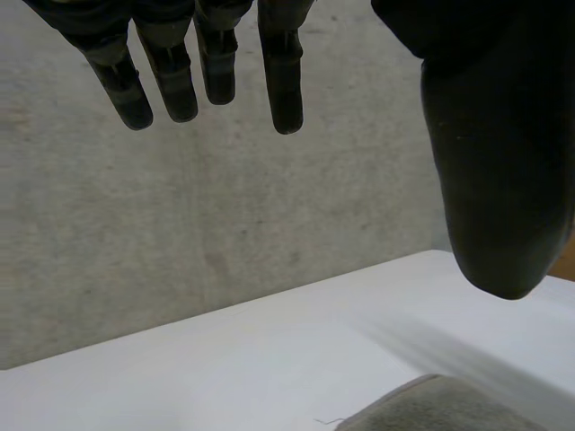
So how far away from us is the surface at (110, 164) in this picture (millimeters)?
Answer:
About 621mm.
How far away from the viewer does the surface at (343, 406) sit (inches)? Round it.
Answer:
That's 17in.
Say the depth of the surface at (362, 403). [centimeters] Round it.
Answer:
Around 44cm.
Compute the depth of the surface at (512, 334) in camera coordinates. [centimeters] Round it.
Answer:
Depth: 55cm.
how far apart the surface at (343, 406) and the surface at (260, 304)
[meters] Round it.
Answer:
Around 0.34m.
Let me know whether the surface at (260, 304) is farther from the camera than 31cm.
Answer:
yes
